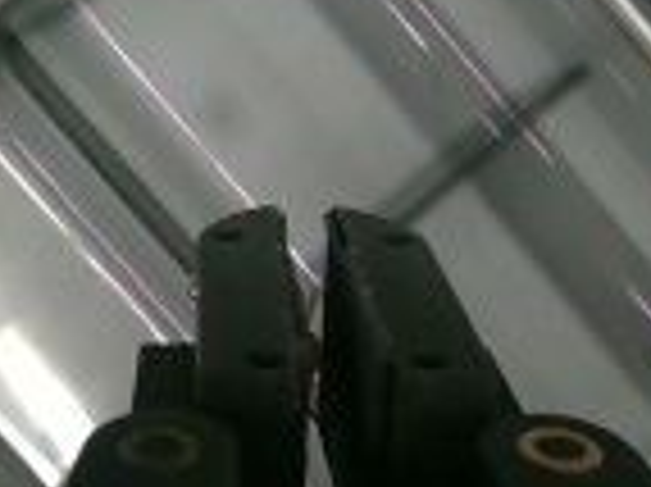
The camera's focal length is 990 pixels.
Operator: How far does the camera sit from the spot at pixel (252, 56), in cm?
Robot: 16 cm, roughly.
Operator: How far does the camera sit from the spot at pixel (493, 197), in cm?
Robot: The depth is 16 cm.
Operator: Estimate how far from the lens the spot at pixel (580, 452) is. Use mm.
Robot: About 72 mm from the camera.
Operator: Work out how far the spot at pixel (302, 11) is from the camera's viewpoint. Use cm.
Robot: Somewhere near 16 cm.
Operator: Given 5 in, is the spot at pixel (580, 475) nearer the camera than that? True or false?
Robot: True.
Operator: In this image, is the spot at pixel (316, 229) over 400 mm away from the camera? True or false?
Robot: False.
